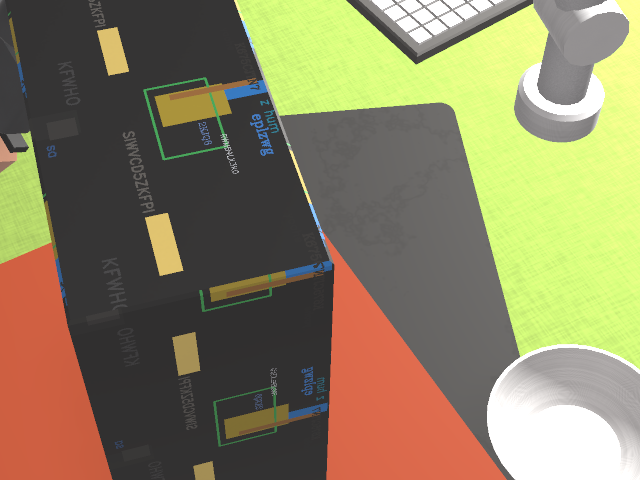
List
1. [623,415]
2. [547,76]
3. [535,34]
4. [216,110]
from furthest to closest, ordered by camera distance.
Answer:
[535,34] > [547,76] > [623,415] > [216,110]

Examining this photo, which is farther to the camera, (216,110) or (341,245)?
(341,245)

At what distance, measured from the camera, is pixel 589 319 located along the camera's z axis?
93.4 cm

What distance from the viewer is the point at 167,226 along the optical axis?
25.2 cm

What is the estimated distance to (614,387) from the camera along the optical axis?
0.871 m

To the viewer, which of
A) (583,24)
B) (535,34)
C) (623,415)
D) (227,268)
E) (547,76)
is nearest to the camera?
(227,268)

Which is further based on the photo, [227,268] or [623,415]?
[623,415]

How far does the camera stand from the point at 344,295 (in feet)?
1.932

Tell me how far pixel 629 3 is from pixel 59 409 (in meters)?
0.814

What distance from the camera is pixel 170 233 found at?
9.87 inches

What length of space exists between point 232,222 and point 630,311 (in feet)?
2.425

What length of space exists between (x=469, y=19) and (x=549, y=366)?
39.7cm

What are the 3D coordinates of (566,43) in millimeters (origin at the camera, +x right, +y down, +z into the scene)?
(200, -159, 948)

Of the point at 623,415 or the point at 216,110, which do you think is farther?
the point at 623,415

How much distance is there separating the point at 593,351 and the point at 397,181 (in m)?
0.242

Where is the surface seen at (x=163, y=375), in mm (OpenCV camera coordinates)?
(-35, 30, 262)

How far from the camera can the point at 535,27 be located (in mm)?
1140

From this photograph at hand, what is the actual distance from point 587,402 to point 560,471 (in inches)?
2.41

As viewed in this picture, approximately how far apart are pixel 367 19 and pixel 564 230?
30.3 centimetres

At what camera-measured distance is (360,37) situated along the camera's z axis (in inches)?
44.41

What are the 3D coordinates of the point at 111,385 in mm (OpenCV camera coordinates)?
(-46, 32, 259)

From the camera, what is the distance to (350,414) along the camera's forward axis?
0.548 meters

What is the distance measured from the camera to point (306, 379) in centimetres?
28.2
